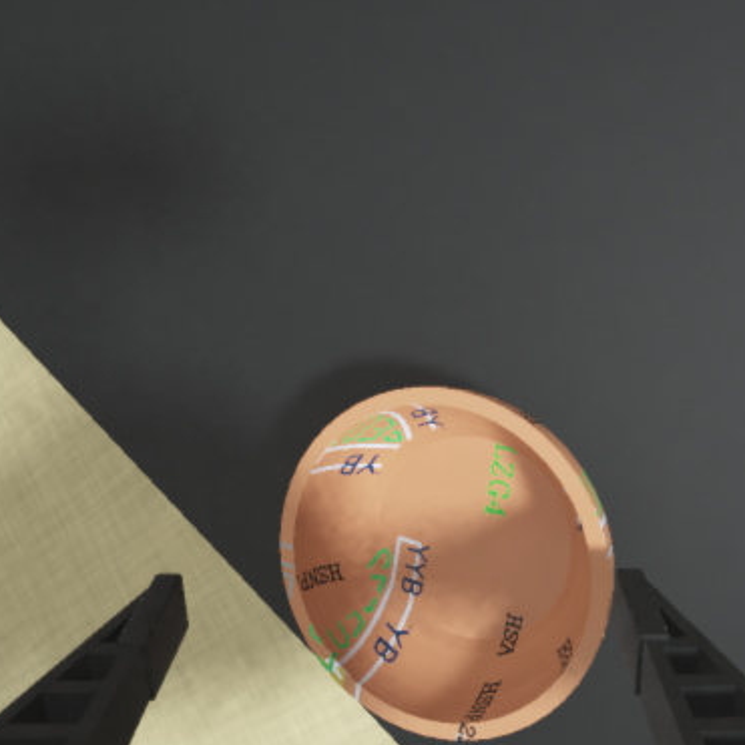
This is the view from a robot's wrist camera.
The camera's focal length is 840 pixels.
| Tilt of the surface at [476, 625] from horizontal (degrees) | 0° |
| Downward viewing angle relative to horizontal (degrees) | 62° |
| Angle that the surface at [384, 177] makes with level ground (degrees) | 0° |
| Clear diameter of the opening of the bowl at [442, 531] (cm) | 8 centimetres |
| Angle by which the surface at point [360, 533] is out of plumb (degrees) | 39° |
